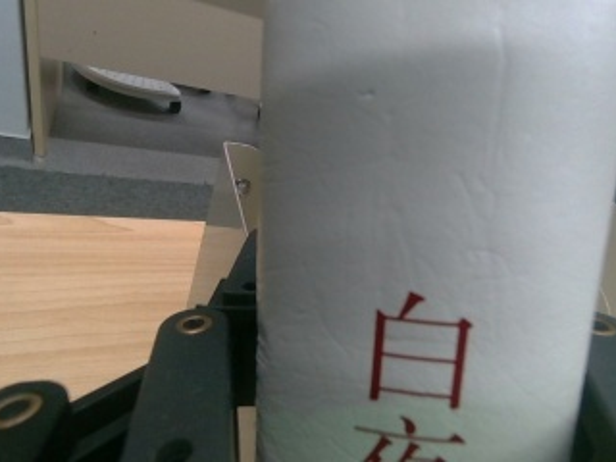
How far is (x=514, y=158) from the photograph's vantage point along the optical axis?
1.95 inches

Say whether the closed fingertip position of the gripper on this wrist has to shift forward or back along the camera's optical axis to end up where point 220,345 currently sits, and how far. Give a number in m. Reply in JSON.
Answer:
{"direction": "back", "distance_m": 0.042}

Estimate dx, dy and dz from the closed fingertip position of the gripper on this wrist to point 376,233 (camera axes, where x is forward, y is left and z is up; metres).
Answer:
(-0.058, 0.005, 0.007)

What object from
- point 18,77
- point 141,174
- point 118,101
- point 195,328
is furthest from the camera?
point 118,101

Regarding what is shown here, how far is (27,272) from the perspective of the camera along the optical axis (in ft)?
0.971

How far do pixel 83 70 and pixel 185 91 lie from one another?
0.481m

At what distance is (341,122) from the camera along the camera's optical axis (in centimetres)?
5.3

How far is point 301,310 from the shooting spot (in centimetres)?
6.1

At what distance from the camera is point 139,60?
1237 millimetres

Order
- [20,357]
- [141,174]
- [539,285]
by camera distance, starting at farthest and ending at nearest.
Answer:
1. [141,174]
2. [20,357]
3. [539,285]

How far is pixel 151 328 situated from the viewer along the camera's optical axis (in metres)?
0.293

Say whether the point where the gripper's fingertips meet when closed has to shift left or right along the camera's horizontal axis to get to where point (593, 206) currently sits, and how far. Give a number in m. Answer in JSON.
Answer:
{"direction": "right", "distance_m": 0.023}

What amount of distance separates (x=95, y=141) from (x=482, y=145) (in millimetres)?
1599

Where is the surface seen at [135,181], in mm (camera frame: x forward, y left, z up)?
(1342, 544, 155)

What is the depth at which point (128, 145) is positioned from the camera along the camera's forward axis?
4.882 feet

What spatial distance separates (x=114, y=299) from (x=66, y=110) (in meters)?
1.500

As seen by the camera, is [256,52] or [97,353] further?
[256,52]

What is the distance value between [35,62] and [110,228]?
1069 mm

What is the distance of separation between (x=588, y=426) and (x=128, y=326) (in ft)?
0.931

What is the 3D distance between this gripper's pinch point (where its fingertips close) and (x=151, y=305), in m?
0.238

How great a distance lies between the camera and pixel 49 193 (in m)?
1.184

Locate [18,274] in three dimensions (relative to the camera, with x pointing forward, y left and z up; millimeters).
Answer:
(292, 198, -30)

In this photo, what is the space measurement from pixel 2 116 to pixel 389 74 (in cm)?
145.9

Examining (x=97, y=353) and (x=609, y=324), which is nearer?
(x=609, y=324)

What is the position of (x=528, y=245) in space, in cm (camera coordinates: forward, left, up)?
(5.2, -2.8, -0.2)

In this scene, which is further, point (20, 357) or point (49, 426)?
point (20, 357)

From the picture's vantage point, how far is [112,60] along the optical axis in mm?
1217
